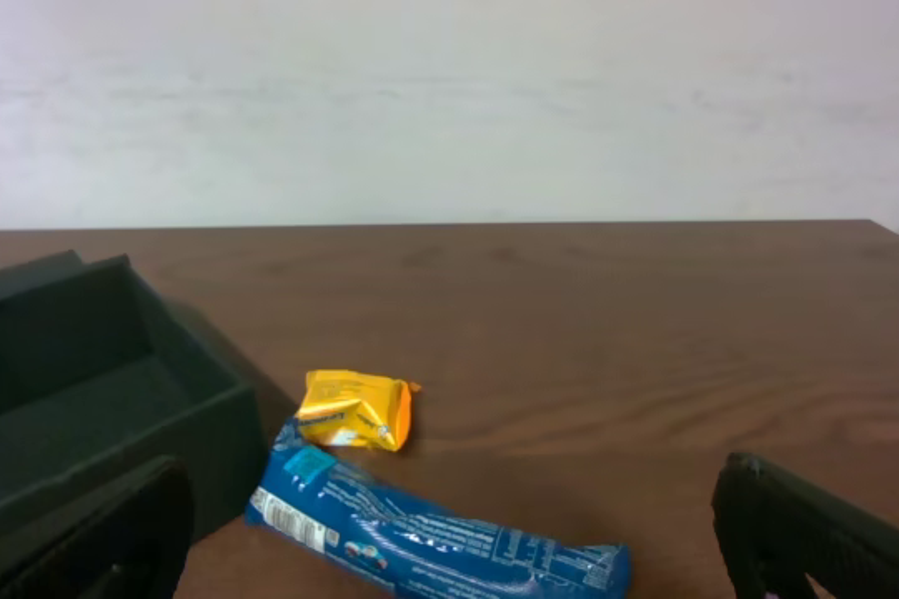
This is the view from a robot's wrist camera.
[request] How far up or down in the gripper frame must the TCP shift to be aligned with the blue packet at [430, 554] in cm?
[reply] According to the wrist camera, the blue packet at [430, 554] sits relative to the claw's center line at 11.8 cm down.
[request] How far are the gripper fingertips from the yellow packet at [352, 415] in cm?
[reply] Right now, the yellow packet at [352, 415] is 22.2 cm from the gripper tips.
[request] how much left or right till im lined up with the dark box at [75, 385]
Use cm.
[reply] The horizontal offset in the image from the tool tip to the dark box at [75, 385] is 25.8 cm to the left.
[request] how far do the fingers have to go forward to get to the dark box at [75, 385]
Use cm.
[reply] The fingertips would come level with the dark box at [75, 385] after a forward move of 23.5 cm.
[request] Approach-axis distance from fingertips to the blue packet at [430, 554], please. Use cm.
[reply] In the gripper's forward direction, the gap from the tips to the blue packet at [430, 554] measures 8.6 cm.
